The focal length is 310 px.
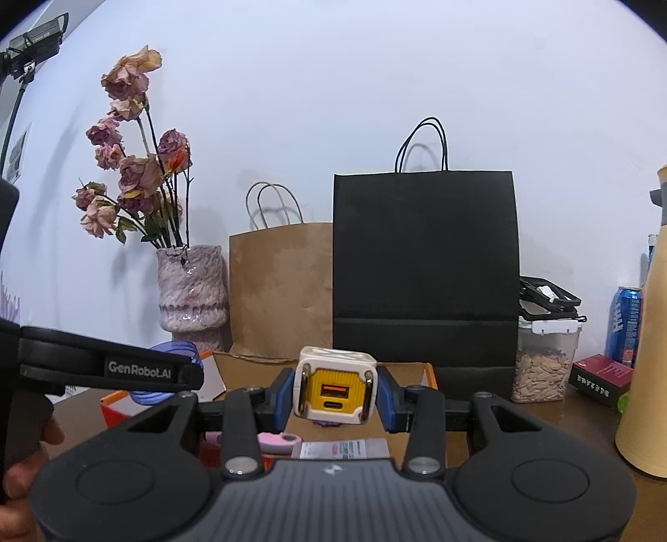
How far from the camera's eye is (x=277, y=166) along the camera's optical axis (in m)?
0.54

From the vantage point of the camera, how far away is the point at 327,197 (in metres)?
0.53

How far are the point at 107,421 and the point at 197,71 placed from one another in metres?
0.78

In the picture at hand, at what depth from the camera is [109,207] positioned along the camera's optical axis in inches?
17.05

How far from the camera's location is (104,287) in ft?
2.38

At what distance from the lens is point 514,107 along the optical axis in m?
0.41

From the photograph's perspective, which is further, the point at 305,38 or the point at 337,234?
the point at 305,38

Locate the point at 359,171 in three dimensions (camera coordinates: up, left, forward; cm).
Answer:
(22.7, -4.4, 50.3)

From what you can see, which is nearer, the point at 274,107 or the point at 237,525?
the point at 237,525

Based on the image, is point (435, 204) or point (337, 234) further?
point (337, 234)

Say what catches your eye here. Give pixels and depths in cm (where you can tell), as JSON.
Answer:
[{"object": "tall cream flask", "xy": [650, 354]}, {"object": "red box", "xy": [600, 377]}, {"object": "seed-filled container", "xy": [542, 367], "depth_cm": 36.0}, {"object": "blue can", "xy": [625, 325]}, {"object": "small printed packet", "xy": [344, 449], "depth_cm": 24.4}]

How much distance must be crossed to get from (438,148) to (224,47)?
0.58 m

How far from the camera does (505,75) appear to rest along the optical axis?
0.40 meters

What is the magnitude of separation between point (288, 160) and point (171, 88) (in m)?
0.46

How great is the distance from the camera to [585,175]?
39.1cm

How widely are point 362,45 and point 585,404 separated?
75.0cm

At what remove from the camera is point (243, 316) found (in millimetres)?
532

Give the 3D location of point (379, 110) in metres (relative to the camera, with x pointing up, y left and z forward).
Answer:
(0.345, -0.081, 0.478)
